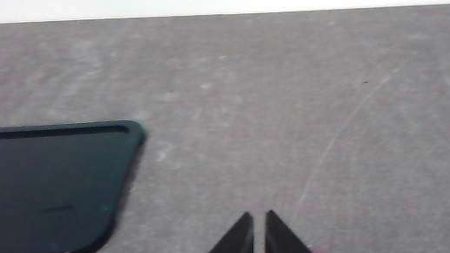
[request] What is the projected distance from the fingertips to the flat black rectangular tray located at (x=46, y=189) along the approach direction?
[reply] 17 centimeters
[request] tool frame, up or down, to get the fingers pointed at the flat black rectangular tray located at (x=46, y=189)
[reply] down
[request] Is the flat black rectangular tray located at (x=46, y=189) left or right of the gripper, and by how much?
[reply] left by 17 centimeters
